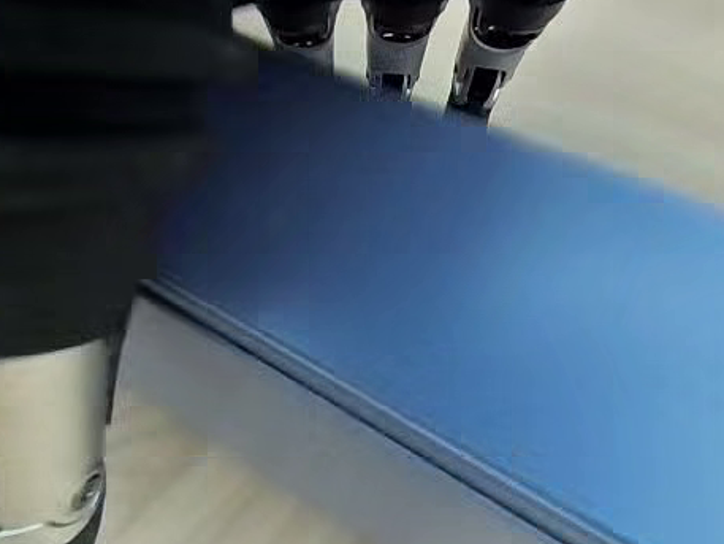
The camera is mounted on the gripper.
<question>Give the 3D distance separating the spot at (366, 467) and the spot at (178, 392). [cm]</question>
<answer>5.9 cm.</answer>
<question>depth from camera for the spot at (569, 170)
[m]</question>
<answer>0.109 m.</answer>
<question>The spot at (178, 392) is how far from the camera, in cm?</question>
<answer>13.5 cm.</answer>
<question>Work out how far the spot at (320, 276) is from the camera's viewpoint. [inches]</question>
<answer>3.5 in.</answer>
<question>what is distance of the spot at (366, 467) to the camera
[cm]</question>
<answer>10.9 cm.</answer>
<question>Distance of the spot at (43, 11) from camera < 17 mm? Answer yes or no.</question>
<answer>No.</answer>
